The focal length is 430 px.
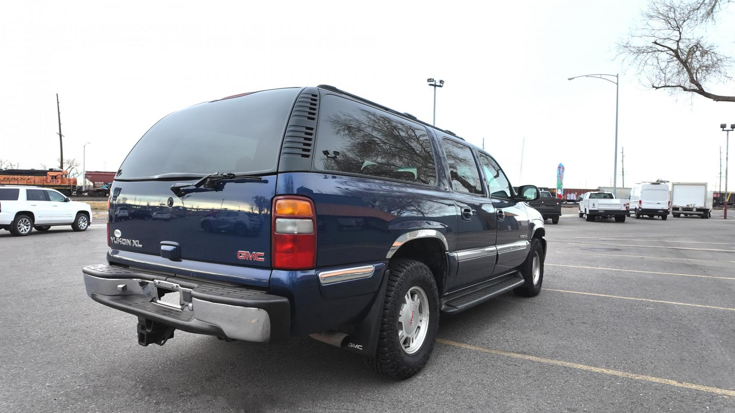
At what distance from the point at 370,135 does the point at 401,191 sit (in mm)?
447

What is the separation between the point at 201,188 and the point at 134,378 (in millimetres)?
1534

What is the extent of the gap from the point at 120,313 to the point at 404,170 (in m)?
3.62

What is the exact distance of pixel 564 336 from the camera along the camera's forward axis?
4129 millimetres

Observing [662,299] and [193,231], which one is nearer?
[193,231]

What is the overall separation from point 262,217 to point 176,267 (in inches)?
30.8

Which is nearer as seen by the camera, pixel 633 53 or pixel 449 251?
pixel 449 251

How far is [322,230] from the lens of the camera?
2.43m

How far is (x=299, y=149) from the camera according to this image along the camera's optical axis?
250 centimetres

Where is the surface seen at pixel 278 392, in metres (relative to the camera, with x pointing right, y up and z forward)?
(-0.59, -1.23, 2.88)

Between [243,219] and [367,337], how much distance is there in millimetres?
1072

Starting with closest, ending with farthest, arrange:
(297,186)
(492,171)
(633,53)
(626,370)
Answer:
(297,186) → (626,370) → (492,171) → (633,53)

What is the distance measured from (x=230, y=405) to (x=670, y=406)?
2769 mm

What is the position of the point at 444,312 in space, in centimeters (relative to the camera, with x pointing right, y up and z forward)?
(63, -87, 355)

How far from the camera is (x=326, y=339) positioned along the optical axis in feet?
9.27

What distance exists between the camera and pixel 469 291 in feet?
13.8

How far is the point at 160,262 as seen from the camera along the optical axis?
112 inches

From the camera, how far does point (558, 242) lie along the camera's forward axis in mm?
13164

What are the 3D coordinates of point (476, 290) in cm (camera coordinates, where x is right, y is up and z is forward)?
(108, -83, 431)

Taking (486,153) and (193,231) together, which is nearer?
(193,231)

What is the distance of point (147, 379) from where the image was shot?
3.07 metres

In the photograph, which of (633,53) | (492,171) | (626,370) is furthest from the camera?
(633,53)

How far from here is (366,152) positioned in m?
2.96
